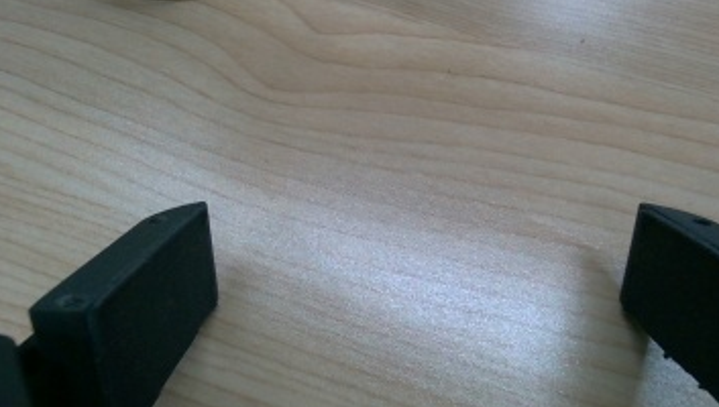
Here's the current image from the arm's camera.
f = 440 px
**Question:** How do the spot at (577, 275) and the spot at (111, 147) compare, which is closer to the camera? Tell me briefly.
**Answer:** The spot at (577, 275), by the look of it.

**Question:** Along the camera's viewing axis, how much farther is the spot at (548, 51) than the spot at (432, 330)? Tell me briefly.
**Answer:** 3.4 cm behind.

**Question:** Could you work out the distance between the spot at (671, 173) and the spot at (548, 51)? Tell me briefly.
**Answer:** Estimated: 4.9 cm.

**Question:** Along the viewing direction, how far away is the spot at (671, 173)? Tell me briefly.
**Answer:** Approximately 11.0 cm.

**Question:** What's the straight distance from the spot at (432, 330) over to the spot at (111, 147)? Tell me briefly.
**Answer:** Estimated: 9.5 cm.

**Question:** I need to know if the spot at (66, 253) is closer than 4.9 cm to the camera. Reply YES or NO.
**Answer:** NO

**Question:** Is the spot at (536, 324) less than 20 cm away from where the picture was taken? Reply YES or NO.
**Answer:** YES

